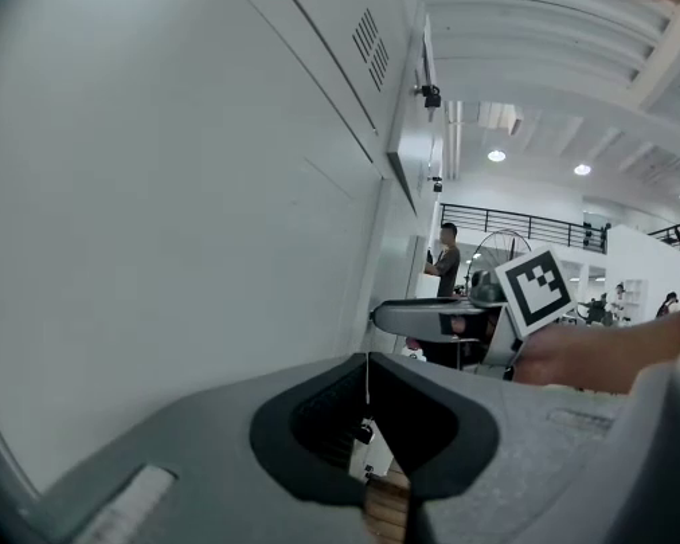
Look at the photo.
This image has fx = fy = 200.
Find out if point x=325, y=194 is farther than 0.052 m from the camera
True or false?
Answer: true
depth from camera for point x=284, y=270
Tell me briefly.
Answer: Roughly 0.112 m.
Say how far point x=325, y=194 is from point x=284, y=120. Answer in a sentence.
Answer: I'd say 0.053 m.
